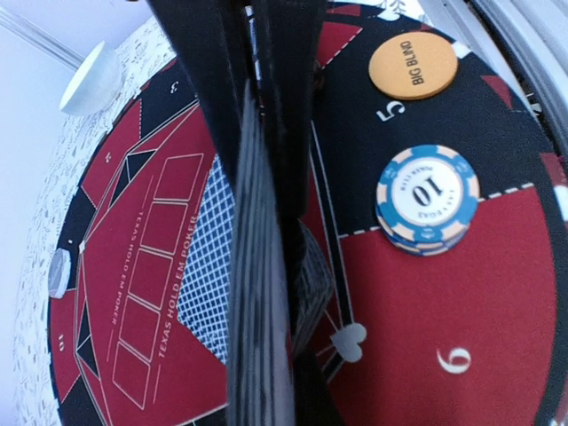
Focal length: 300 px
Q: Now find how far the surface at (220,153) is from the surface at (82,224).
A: 0.310 m
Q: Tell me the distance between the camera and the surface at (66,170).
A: 0.410 m
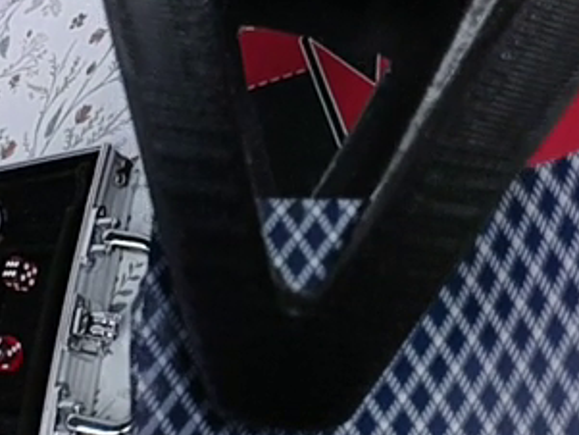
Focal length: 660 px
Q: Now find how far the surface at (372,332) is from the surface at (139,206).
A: 0.315 m
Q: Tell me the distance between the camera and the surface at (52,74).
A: 0.470 m
